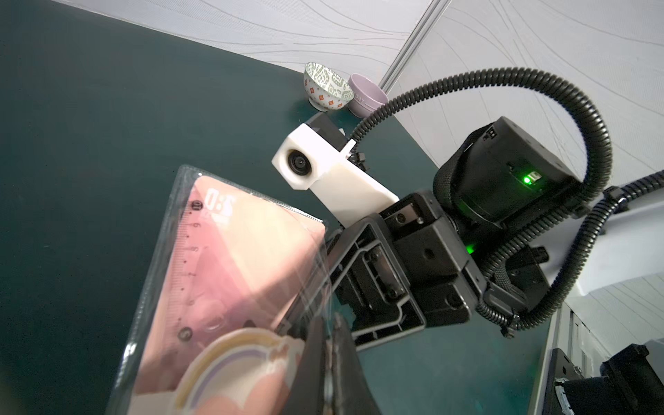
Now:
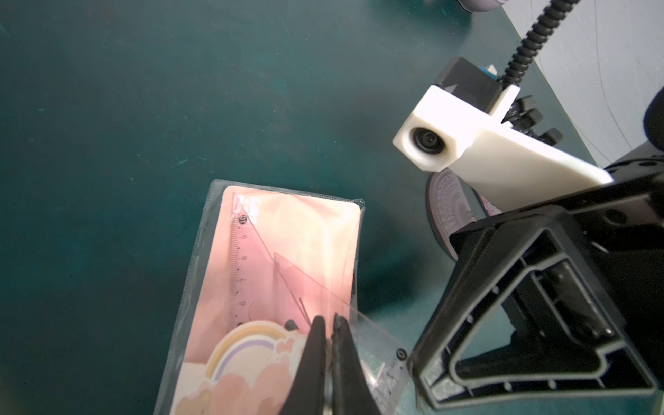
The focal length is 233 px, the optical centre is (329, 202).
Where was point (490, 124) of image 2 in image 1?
moved
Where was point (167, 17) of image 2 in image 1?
[130, 170]
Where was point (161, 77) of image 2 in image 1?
[125, 211]
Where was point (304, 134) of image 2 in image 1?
hidden
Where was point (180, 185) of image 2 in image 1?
[137, 281]
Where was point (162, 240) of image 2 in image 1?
[124, 320]
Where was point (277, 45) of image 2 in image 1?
[209, 172]
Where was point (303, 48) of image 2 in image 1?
[228, 171]
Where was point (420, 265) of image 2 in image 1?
hidden
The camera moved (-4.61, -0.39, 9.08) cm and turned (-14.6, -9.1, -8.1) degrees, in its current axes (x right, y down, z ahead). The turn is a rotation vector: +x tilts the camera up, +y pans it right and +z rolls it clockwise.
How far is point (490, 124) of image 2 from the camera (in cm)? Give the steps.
Match in image 1: it moved, so can't triangulate
Estimated depth ≈ 9.0 cm
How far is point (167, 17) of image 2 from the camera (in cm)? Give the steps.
Match in image 1: (130, 170)
Lens distortion: small, but non-square pixels can throw off triangulation
Estimated depth ≈ 14.7 cm
